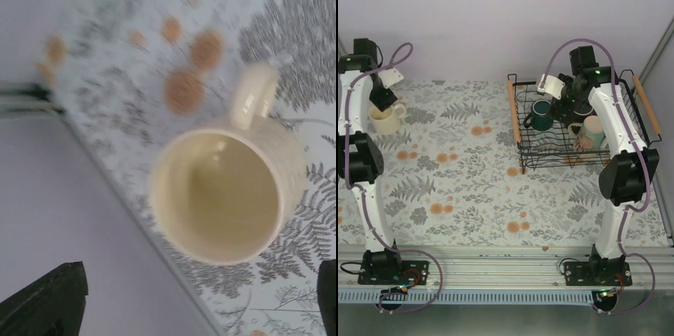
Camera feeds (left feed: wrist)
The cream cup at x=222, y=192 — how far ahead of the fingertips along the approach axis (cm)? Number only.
17
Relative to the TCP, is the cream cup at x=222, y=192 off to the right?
Yes
